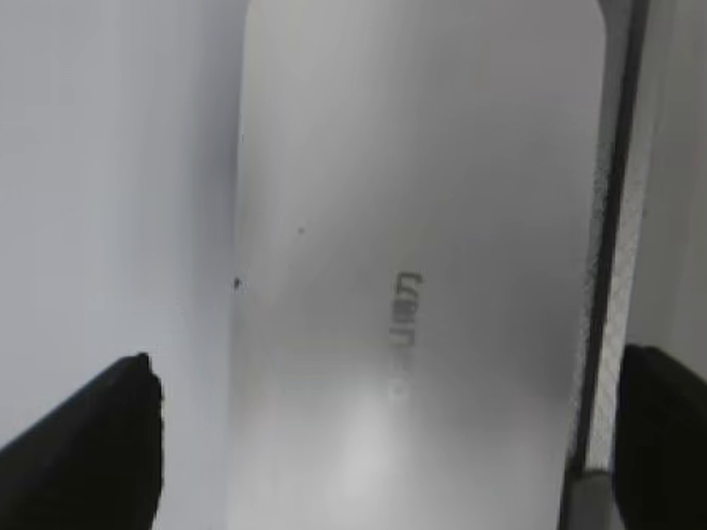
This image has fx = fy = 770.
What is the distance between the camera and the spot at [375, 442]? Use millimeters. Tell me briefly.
The depth is 143 millimeters.
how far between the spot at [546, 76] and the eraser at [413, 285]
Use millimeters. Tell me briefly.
approx 42 millimeters
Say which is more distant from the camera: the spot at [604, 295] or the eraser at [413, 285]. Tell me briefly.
The spot at [604, 295] is farther.
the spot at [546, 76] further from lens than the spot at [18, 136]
No.
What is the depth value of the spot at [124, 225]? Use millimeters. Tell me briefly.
173 millimeters from the camera.
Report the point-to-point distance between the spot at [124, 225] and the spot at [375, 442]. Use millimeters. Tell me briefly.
Looks like 74 millimeters.
